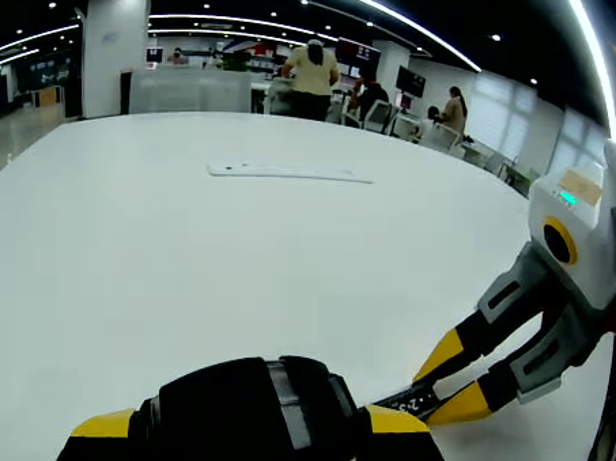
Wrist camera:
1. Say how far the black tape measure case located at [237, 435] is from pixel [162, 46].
roughly 279.0 inches
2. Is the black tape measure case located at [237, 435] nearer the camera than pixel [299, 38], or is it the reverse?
the black tape measure case located at [237, 435]
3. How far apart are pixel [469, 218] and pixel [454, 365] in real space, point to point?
roughly 18.5 inches
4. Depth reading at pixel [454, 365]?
roughly 6.6 inches
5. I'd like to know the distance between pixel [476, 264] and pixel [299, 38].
roughly 275.6 inches
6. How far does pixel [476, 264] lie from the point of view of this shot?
roughly 14.8 inches
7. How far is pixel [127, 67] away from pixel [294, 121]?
roughly 213.4 inches
